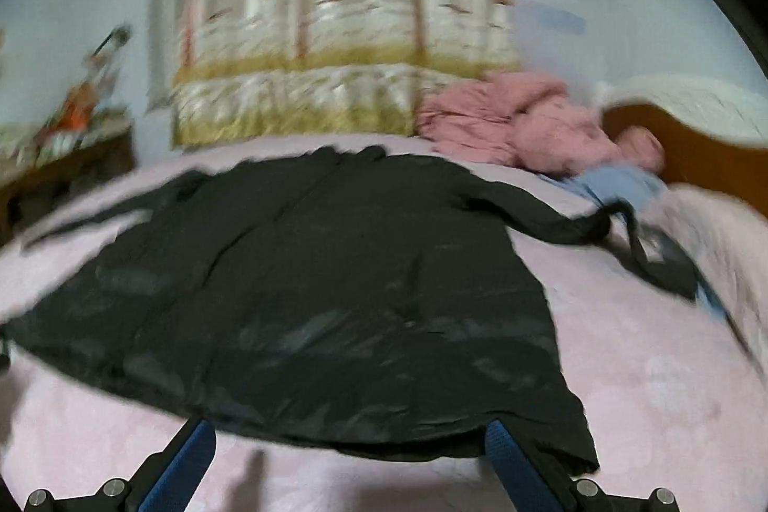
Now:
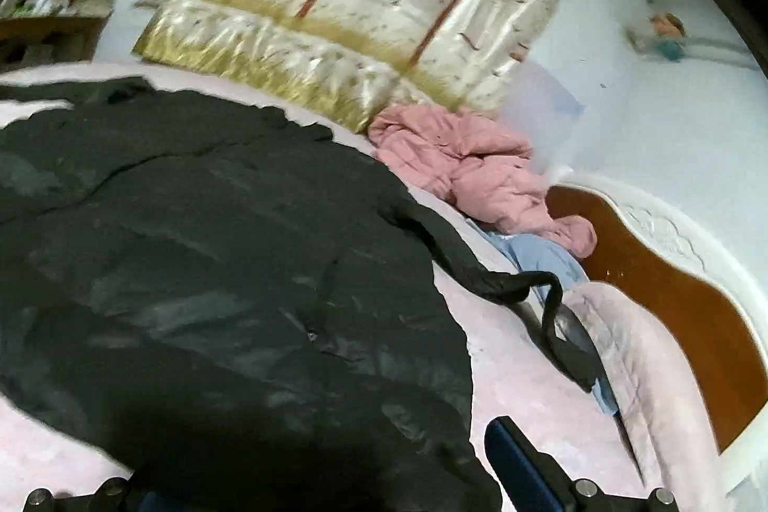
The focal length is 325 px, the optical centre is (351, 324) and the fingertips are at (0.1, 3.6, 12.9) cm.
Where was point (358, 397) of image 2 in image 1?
[451, 358]
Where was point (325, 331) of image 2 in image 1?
[420, 317]
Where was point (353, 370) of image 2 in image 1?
[446, 340]
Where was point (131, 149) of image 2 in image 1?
[222, 233]
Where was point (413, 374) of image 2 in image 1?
[497, 330]
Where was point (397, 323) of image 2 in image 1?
[478, 293]
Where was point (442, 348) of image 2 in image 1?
[521, 303]
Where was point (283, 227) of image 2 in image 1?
[368, 248]
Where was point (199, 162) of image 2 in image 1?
[282, 221]
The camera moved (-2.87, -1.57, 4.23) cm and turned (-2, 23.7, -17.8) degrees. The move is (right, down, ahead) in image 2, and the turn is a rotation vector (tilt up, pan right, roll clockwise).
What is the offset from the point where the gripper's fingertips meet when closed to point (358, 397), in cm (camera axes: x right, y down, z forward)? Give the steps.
Match in image 1: (451, 358)
Lens distortion: small
Without the rotation = (451, 358) rotated by (2, -23.7, 17.8) degrees = (303, 353)
Shift in x = 303 - 358 = -55 px
Pixels from centre = 303 - 351 = -48 px
Depth = (focal length * move right - pixels from centre * move ahead) / shift = (325 * (-2.87) - (-48) * 4.23) / (-55) = (-932.75 - (-203.04)) / (-55) = -729.71 / (-55) = 13.3 cm
Right of the camera = (x - centre x) * depth / focal length = (358 - 351) * 13.3 / 325 = 0.3 cm
Down from the camera = (y - centre y) * depth / focal length = (397 - 324) * 13.3 / 325 = 3.0 cm
From the fingertips = (right, down, depth) - fingertips = (0.3, 3.0, 13.3) - (0.1, 3.6, 12.9) = (0.2, -0.6, 0.4) cm
Between the fingers? maybe
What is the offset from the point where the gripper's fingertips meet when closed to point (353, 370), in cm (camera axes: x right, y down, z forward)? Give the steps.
Match in image 1: (446, 340)
Lens distortion: too large to triangulate
Depth ~ 14.7 cm
Right of the camera = (x - centre x) * depth / focal length = (353 - 351) * 14.7 / 325 = 0.1 cm
Down from the camera = (y - centre y) * depth / focal length = (370 - 324) * 14.7 / 325 = 2.1 cm
From the fingertips = (right, down, depth) - fingertips = (0.1, 2.1, 14.7) - (0.1, 3.6, 12.9) = (0.0, -1.5, 1.8) cm
Between the fingers? no
